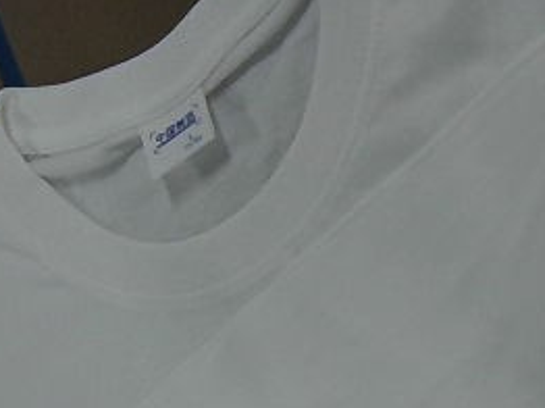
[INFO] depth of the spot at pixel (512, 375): 29.2 cm
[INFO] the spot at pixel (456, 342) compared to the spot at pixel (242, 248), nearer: The spot at pixel (456, 342)
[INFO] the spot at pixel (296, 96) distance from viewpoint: 34.5 cm
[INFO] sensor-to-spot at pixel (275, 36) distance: 35.0 cm
